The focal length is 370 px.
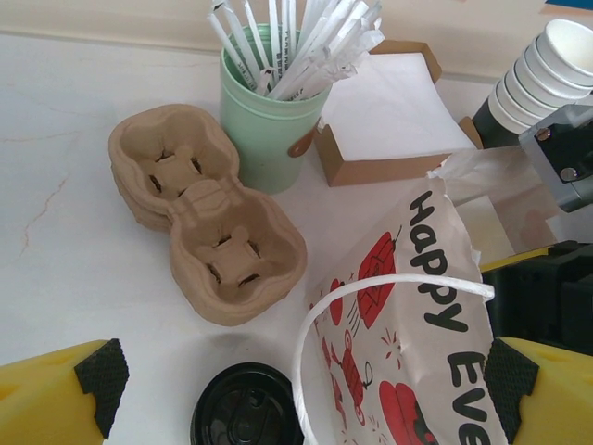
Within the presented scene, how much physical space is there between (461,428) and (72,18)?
621mm

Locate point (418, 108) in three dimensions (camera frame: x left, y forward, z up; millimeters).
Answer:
(-170, 510, 159)

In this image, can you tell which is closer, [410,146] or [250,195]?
[250,195]

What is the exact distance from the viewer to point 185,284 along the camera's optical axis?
0.998ft

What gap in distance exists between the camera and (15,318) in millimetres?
334

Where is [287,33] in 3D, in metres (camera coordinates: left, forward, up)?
(0.009, 0.354, 0.183)

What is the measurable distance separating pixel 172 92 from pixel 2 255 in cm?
27.6

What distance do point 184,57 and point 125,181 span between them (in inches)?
11.45

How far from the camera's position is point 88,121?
17.42 inches

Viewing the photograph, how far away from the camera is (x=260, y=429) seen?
0.985ft

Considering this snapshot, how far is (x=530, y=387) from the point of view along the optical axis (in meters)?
0.076

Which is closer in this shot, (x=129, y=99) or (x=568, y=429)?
(x=568, y=429)

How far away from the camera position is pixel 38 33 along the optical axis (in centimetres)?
49.6

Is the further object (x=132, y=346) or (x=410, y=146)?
(x=410, y=146)

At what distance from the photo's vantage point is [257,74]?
1.181 ft

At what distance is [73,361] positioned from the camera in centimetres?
7.8

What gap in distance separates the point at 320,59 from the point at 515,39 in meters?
0.524

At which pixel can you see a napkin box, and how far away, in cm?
(389, 117), 48.7 cm
